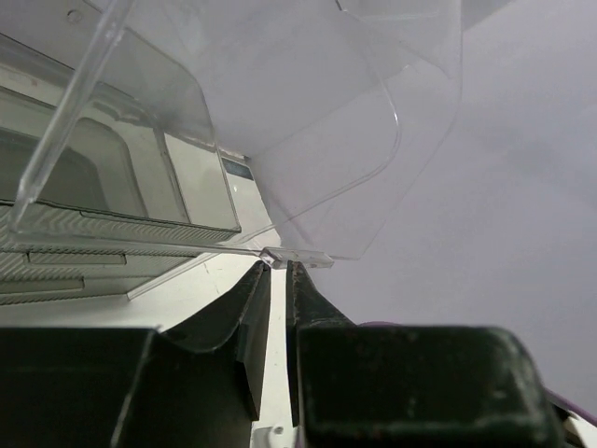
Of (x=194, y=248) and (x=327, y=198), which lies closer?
(x=194, y=248)

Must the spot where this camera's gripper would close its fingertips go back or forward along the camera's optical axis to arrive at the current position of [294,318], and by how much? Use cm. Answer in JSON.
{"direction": "back", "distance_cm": 6.2}

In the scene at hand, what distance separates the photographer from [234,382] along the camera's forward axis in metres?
0.077

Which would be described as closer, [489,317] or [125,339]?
[125,339]

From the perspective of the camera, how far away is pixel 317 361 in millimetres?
38

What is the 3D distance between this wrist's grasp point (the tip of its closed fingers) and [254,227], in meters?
0.602

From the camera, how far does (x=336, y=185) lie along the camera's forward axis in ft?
2.665

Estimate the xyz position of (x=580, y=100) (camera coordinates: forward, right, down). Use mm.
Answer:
(624, 498, -219)

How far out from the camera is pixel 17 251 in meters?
0.204

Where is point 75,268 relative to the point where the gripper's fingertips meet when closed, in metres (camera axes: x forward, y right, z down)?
(0.108, -0.148, 0.012)

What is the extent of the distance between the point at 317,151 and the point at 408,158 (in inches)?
7.82

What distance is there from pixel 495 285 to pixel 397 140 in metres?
0.336

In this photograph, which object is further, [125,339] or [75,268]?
[75,268]

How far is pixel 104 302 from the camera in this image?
0.362 m

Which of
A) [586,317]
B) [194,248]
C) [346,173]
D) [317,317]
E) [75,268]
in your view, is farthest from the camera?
[346,173]

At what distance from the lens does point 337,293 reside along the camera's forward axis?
79.0 cm

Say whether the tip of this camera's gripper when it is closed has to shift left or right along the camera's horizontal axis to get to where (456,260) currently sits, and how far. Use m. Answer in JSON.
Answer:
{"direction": "right", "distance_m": 0.320}

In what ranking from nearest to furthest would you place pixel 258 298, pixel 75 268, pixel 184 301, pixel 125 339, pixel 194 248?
pixel 125 339, pixel 258 298, pixel 75 268, pixel 194 248, pixel 184 301

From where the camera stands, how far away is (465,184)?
69.6 centimetres

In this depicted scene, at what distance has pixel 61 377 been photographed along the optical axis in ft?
0.104

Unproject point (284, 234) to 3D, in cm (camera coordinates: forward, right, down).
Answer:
(85.0, -1.5, 1.6)

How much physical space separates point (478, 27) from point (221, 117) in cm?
52.4

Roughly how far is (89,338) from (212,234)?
28.0 cm

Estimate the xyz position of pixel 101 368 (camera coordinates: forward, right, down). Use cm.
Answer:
(3.2, -1.7, 1.3)

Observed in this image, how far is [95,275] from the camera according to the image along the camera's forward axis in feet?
0.950

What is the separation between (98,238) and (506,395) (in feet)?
0.773

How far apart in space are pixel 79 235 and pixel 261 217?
589 mm
